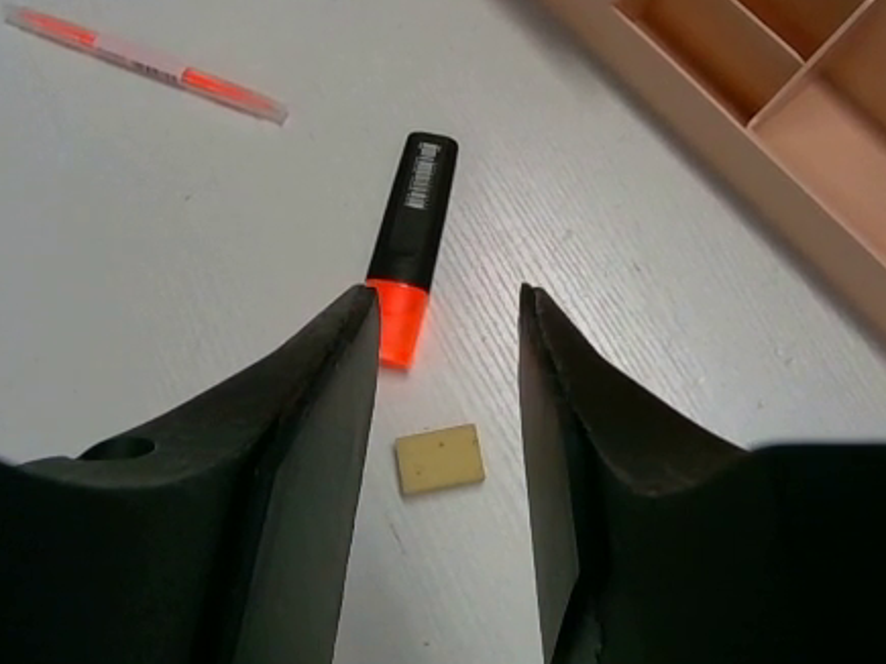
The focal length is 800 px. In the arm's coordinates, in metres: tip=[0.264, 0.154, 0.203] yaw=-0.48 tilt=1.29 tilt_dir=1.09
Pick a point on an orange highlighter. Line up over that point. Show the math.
Orange highlighter: pixel (402, 267)
Going straight down, the gripper lands at: (448, 439)
Gap right in the image ≈ -0.021 m
Gap up in the image ≈ 0.068 m
Image right, in the arm's axes = (cos(yaw), sin(yaw)) = (cos(-0.48), sin(-0.48)) = (0.887, -0.462)
Image up, in the arm's axes = (-sin(yaw), cos(yaw)) = (0.462, 0.887)
Move = gap right * image right + gap up * image up = -0.021 * (0.887, -0.462) + 0.068 * (0.462, 0.887) = (0.013, 0.070) m
Target = tip + move = (0.264, 0.154) + (0.013, 0.070) = (0.277, 0.224) m
Distance to move = sqrt(0.013^2 + 0.070^2) = 0.071 m
Already lined up (within 0.02 m)? 0.071 >= 0.02, so no
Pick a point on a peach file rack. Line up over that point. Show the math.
Peach file rack: pixel (868, 7)
Going straight down, the gripper lands at: (448, 439)
Gap right in the image ≈ 0.156 m
Gap up in the image ≈ 0.151 m
Image right, in the arm's axes = (cos(yaw), sin(yaw)) = (cos(-0.48), sin(-0.48)) = (0.887, -0.462)
Image up, in the arm's axes = (-sin(yaw), cos(yaw)) = (0.462, 0.887)
Move = gap right * image right + gap up * image up = 0.156 * (0.887, -0.462) + 0.151 * (0.462, 0.887) = (0.208, 0.062) m
Target = tip + move = (0.264, 0.154) + (0.208, 0.062) = (0.472, 0.216) m
Distance to move = sqrt(0.208^2 + 0.062^2) = 0.217 m
Already lined up (within 0.02 m)? 0.217 >= 0.02, so no
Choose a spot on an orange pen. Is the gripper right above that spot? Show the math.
Orange pen: pixel (117, 51)
Going straight down, the gripper lands at: (448, 439)
Gap right in the image ≈ -0.164 m
Gap up in the image ≈ 0.177 m
Image right, in the arm's axes = (cos(yaw), sin(yaw)) = (cos(-0.48), sin(-0.48)) = (0.887, -0.462)
Image up, in the arm's axes = (-sin(yaw), cos(yaw)) = (0.462, 0.887)
Move = gap right * image right + gap up * image up = -0.164 * (0.887, -0.462) + 0.177 * (0.462, 0.887) = (-0.064, 0.233) m
Target = tip + move = (0.264, 0.154) + (-0.064, 0.233) = (0.200, 0.387) m
Distance to move = sqrt((-0.064)^2 + 0.233^2) = 0.242 m
Lined up (within 0.02 m)? 0.242 >= 0.02, so no
